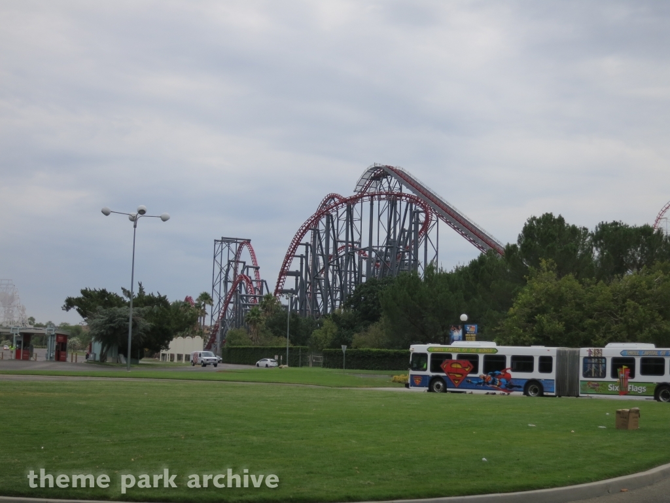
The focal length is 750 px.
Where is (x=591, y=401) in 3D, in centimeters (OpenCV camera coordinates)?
(889, 521, 2606)

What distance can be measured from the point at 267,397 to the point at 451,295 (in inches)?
1581

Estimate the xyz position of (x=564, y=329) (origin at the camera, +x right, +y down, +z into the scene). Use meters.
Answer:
(12.50, 4.26, 40.94)

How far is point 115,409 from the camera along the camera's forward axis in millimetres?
15219

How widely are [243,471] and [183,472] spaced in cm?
70

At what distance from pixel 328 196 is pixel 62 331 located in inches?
1174

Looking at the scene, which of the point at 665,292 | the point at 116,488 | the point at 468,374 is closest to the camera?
the point at 116,488

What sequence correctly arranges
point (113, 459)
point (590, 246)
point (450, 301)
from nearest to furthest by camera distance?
1. point (113, 459)
2. point (590, 246)
3. point (450, 301)

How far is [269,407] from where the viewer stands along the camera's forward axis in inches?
691

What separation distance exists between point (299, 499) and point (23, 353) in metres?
54.6

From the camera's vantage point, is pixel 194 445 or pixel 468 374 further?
pixel 468 374

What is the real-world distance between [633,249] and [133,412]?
4170cm

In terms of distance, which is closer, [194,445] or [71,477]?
[71,477]

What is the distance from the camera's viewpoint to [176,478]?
855cm

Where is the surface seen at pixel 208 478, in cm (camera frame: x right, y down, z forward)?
(-144, 259, 856)

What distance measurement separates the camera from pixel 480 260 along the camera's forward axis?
6081 centimetres

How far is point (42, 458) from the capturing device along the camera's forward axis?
9.31 m

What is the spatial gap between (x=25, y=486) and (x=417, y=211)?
202ft

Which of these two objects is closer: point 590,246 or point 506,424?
point 506,424

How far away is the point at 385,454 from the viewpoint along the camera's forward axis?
10672 millimetres

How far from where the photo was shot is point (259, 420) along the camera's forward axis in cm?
1434

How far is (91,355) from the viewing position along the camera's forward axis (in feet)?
212

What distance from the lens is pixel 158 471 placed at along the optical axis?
8.80m
